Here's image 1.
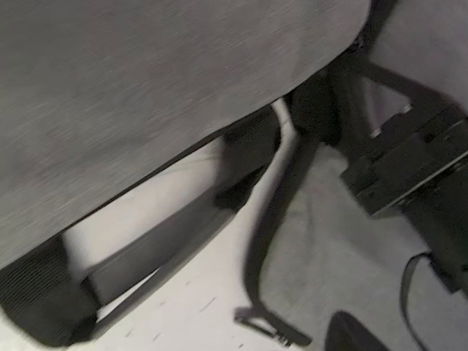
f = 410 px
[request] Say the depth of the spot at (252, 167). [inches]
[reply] 10.8 inches
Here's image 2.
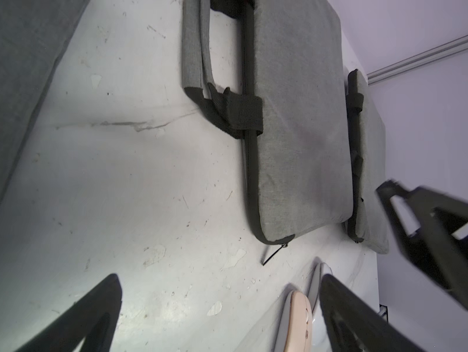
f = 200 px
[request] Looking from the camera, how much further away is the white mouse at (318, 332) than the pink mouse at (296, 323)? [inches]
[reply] 2.1 inches
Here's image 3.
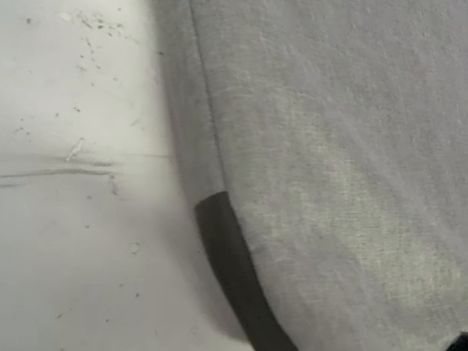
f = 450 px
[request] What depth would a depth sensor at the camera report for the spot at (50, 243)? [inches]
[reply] 6.3 inches
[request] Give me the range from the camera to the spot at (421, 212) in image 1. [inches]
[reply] 10.0 inches
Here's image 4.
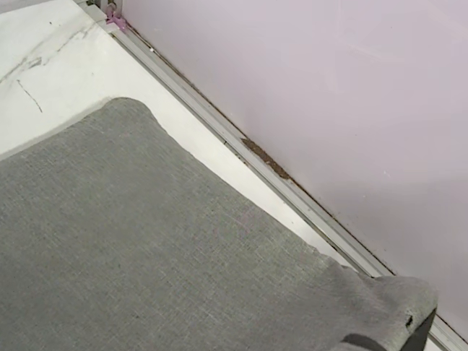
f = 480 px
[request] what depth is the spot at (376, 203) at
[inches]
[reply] 17.7 inches
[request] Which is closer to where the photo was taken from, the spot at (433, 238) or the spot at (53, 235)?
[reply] The spot at (53, 235)
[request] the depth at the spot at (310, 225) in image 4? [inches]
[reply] 16.4 inches
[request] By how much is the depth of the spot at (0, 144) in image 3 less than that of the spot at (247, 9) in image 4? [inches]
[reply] 12.0 inches
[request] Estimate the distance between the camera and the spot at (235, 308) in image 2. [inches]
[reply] 8.2 inches
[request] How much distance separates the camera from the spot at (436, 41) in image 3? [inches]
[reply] 11.2 inches
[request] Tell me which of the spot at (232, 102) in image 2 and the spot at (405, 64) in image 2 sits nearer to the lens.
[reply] The spot at (232, 102) in image 2
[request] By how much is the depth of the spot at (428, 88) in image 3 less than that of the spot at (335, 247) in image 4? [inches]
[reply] 5.9 inches
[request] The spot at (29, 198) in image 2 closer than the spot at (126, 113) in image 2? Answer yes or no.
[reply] Yes
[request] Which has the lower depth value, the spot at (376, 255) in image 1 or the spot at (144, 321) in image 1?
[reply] The spot at (144, 321) in image 1
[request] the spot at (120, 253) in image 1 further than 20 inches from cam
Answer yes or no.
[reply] No
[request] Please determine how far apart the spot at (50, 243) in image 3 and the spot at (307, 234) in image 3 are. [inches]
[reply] 3.4 inches
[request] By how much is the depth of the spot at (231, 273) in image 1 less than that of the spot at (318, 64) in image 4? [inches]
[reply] 5.7 inches
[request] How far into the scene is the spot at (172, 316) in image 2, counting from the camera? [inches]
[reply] 6.3 inches
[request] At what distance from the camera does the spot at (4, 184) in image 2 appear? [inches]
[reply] 3.6 inches
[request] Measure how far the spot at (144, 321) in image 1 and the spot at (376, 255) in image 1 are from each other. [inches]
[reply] 6.8 inches
